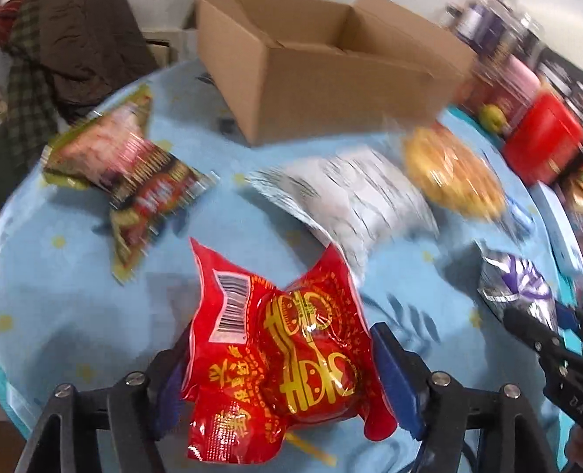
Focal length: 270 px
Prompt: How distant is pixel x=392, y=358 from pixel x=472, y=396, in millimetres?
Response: 31 millimetres.

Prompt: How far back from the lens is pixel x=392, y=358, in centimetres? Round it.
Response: 8 centimetres.

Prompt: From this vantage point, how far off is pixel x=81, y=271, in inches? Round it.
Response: 5 inches.

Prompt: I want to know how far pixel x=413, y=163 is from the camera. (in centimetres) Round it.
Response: 16 centimetres.

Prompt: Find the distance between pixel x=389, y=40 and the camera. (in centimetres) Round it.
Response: 28 centimetres.

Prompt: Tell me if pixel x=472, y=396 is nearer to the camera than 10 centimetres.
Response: Yes.

